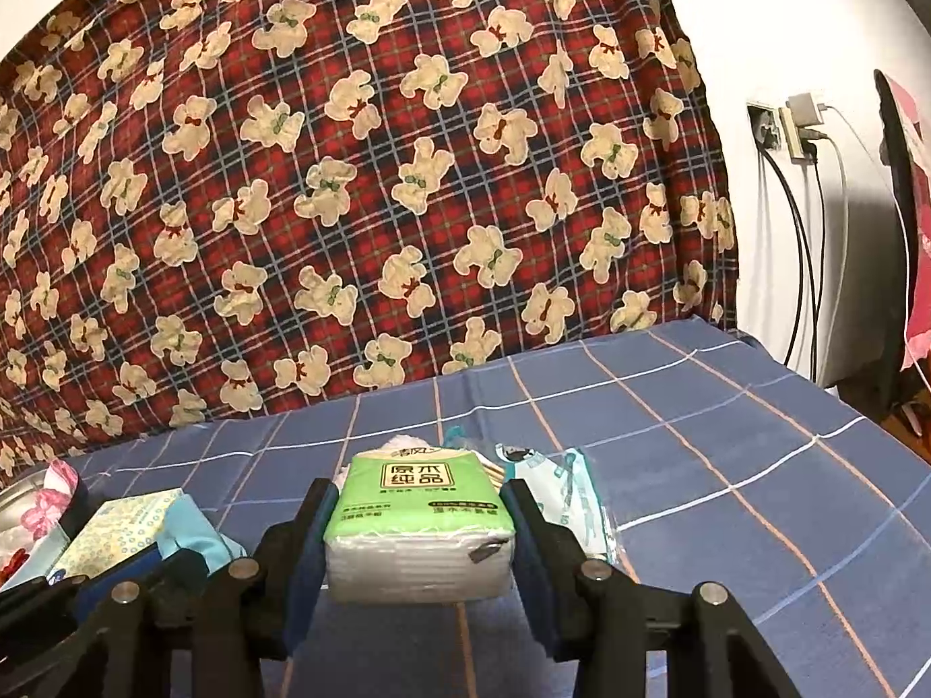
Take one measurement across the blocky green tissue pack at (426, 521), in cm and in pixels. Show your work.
Physical size ≈ 4.6 cm
Opposite edges: (329, 520), (513, 522)
Size in pixels = √((513 − 329)² + (522 − 520)²) = 184 px
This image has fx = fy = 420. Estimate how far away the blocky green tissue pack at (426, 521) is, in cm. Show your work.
Depth = focal length × physical size / size in pixels = 420 × 4.6 / 184 = 10.5 cm
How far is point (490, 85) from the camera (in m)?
0.355
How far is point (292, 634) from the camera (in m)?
0.067
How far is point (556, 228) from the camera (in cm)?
41.5
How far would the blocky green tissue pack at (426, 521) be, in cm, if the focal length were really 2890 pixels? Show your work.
Depth = focal length × physical size / size in pixels = 2890 × 4.6 / 184 = 72.2 cm
